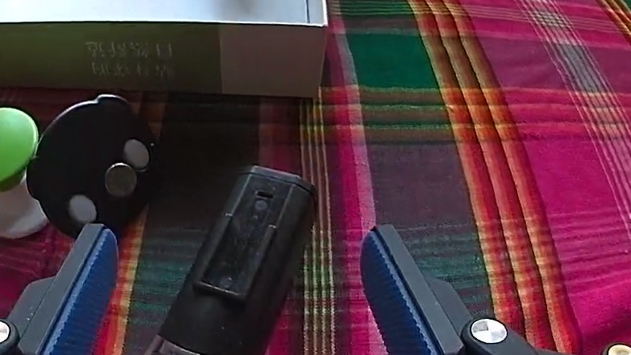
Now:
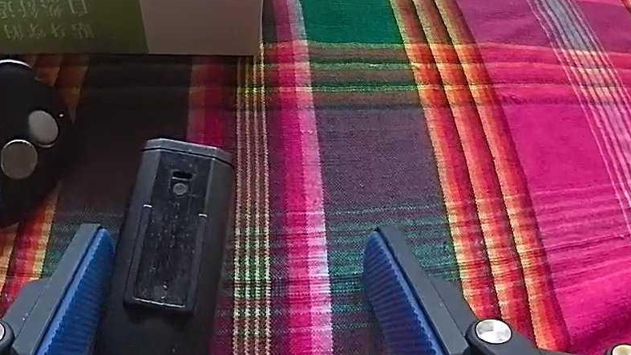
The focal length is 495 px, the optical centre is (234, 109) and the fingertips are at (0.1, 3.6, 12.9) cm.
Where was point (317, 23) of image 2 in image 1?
[365, 70]
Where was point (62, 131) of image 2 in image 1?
[151, 158]
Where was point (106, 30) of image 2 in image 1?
[185, 72]
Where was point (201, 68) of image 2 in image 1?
[268, 108]
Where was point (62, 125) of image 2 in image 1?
[151, 153]
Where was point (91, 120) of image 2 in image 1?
[171, 150]
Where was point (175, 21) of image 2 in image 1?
[249, 67]
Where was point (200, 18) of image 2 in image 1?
[271, 64]
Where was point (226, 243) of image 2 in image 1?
[297, 253]
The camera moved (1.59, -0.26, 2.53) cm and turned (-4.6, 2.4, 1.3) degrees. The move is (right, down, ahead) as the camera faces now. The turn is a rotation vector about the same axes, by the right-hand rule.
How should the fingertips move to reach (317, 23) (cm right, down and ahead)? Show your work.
In image 1: (365, 70)
Lens distortion: too large to triangulate
Estimated depth ≈ 17.7 cm
Right of the camera = (x − centre x) × depth ÷ focal length = (317 − 234) × 17.7 ÷ 495 = 3.0 cm
Down from the camera = (y − centre y) × depth ÷ focal length = (23 − 109) × 17.7 ÷ 495 = -3.1 cm
Offset = (right, down, depth) − fingertips = (3.0, -3.1, 17.7) − (0.1, 3.6, 12.9) = (2.9, -6.7, 4.8) cm
Between the fingers? no
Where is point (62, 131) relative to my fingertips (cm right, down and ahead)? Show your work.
In image 1: (151, 158)
Lens distortion: too large to triangulate
Estimated depth ≈ 13.6 cm
Right of the camera ≈ -4.9 cm
Down from the camera ≈ 0.6 cm
Offset = (right, down, depth) − fingertips = (-4.9, 0.6, 13.6) − (0.1, 3.6, 12.9) = (-5.0, -3.0, 0.7) cm
Between the fingers? no
